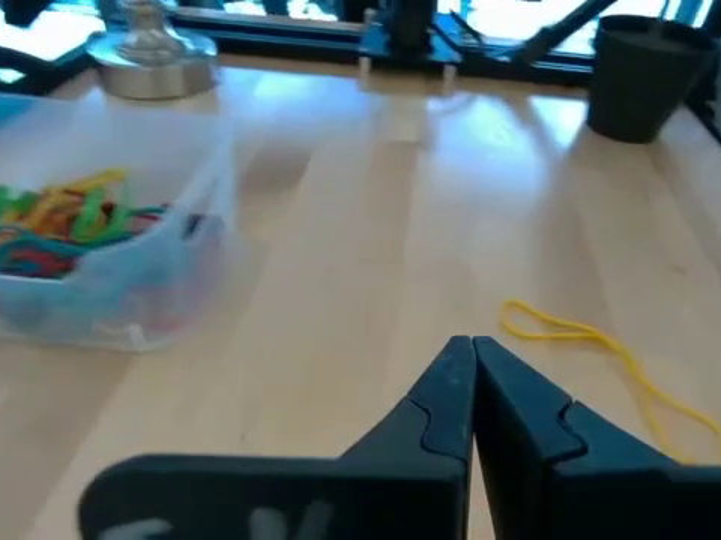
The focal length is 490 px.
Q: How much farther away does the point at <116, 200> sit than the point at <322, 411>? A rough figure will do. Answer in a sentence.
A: Relative to the camera, the point at <116, 200> is deeper than the point at <322, 411> by 3in.
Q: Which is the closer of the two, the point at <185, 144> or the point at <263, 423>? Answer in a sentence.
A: Of the point at <185, 144> and the point at <263, 423>, nearest the camera position is the point at <263, 423>.
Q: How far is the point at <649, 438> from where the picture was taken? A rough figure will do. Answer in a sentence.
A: The point at <649, 438> has a depth from the camera of 9in.
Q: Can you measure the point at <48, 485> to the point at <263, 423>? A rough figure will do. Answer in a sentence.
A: Measured point to point, the point at <48, 485> and the point at <263, 423> are 4in apart.
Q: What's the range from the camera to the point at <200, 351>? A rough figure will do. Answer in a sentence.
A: The distance from the camera to the point at <200, 351> comes out to 11in.
